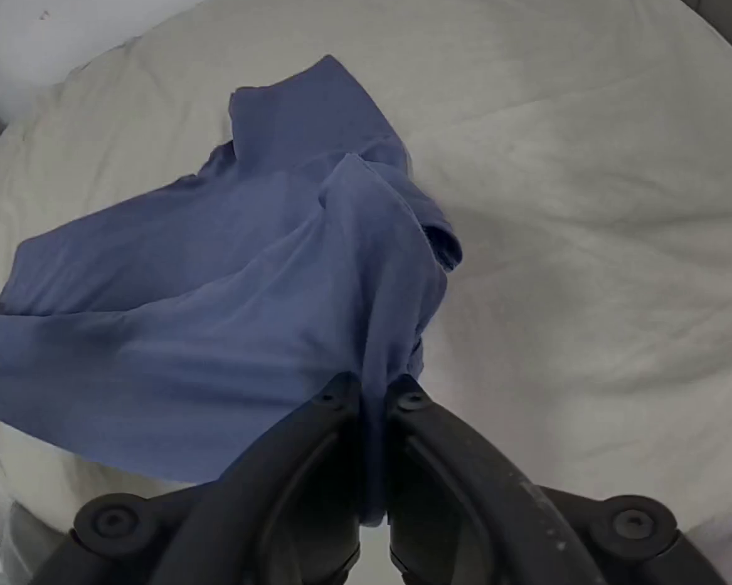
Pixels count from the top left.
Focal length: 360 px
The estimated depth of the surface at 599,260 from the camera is 231 mm.
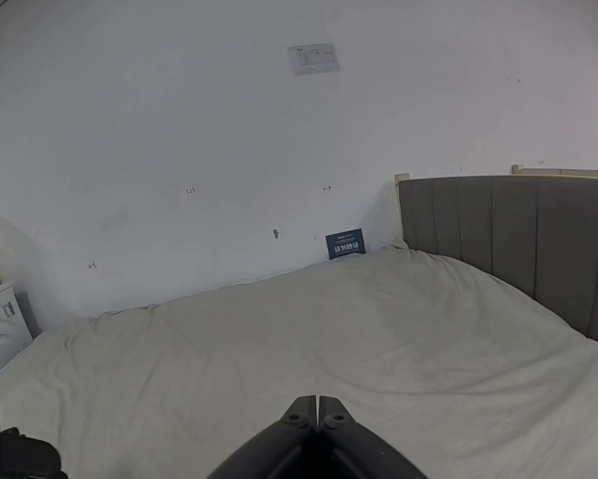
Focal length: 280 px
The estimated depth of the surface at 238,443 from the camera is 360 mm.
